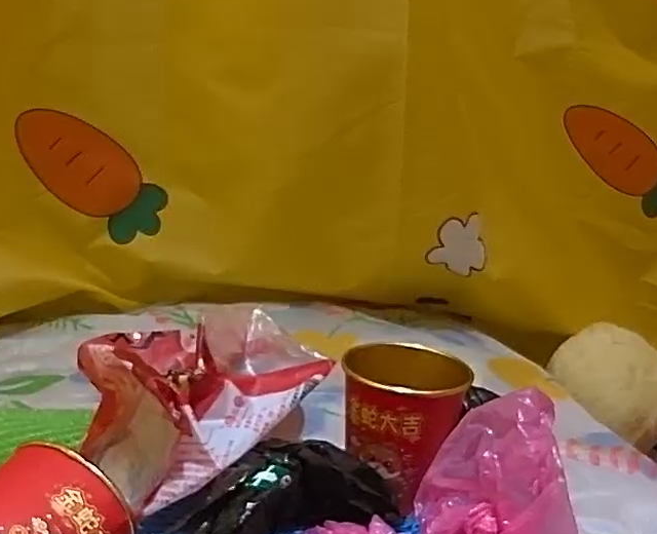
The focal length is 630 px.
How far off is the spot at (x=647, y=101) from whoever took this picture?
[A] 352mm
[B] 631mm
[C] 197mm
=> [B] 631mm
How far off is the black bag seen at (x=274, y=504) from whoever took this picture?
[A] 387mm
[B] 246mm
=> [B] 246mm
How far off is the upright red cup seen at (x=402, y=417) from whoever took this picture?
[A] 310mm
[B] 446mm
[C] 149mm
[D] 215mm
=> [A] 310mm
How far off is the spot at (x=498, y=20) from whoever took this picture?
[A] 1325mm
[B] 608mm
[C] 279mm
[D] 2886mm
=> [B] 608mm
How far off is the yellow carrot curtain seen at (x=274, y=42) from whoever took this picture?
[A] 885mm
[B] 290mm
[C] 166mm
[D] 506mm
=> [D] 506mm
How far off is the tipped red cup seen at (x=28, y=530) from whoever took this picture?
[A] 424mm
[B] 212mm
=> [B] 212mm
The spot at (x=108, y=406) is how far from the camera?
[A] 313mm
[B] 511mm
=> [A] 313mm
